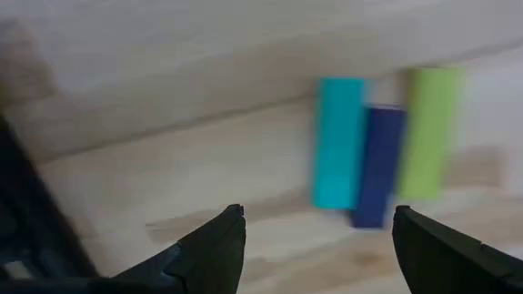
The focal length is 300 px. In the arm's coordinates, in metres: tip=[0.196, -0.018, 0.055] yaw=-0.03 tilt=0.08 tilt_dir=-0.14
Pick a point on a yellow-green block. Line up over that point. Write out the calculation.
Yellow-green block: at (427, 130)
Going straight down, the gripper lands at: (301, 155)
Offset right in the image ≈ 0.070 m
Offset up in the image ≈ 0.017 m
Image right, in the arm's axes = (cos(yaw), sin(yaw)) = (cos(-0.03), sin(-0.03)) = (1.000, -0.030)
Image up, in the arm's axes = (-sin(yaw), cos(yaw)) = (0.030, 1.000)
Move = offset right · image right + offset up · image up = 0.070 · (1.000, -0.030) + 0.017 · (0.030, 1.000) = (0.071, 0.015) m
New position = tip + move = (0.196, -0.018) + (0.071, 0.015) = (0.267, -0.003) m
Distance to move = √(0.071² + 0.015²) = 0.073 m
Lined up before moving (within 0.02 m)? 0.073 ≥ 0.02, so no
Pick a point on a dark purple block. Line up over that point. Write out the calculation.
Dark purple block: at (375, 166)
Going straight down, the gripper lands at: (301, 155)
Offset right in the image ≈ 0.041 m
Offset up in the image ≈ -0.004 m
Image right, in the arm's axes = (cos(yaw), sin(yaw)) = (cos(-0.03), sin(-0.03)) = (1.000, -0.030)
Image up, in the arm's axes = (-sin(yaw), cos(yaw)) = (0.030, 1.000)
Move = offset right · image right + offset up · image up = 0.041 · (1.000, -0.030) + (-0.004) · (0.030, 1.000) = (0.041, -0.005) m
New position = tip + move = (0.196, -0.018) + (0.041, -0.005) = (0.237, -0.023) m
Distance to move = √(0.041² + (-0.005)²) = 0.041 m
Lined up before moving (within 0.02 m)? 0.041 ≥ 0.02, so no
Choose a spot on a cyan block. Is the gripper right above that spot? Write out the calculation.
Cyan block: at (338, 142)
Going straight down, the gripper lands at: (301, 155)
Offset right in the image ≈ 0.019 m
Offset up in the image ≈ 0.011 m
Image right, in the arm's axes = (cos(yaw), sin(yaw)) = (cos(-0.03), sin(-0.03)) = (1.000, -0.030)
Image up, in the arm's axes = (-sin(yaw), cos(yaw)) = (0.030, 1.000)
Move = offset right · image right + offset up · image up = 0.019 · (1.000, -0.030) + 0.011 · (0.030, 1.000) = (0.019, 0.010) m
New position = tip + move = (0.196, -0.018) + (0.019, 0.010) = (0.215, -0.008) m
Distance to move = √(0.019² + 0.010²) = 0.021 m
Lined up (within 0.02 m)? 0.021 ≥ 0.02, so no
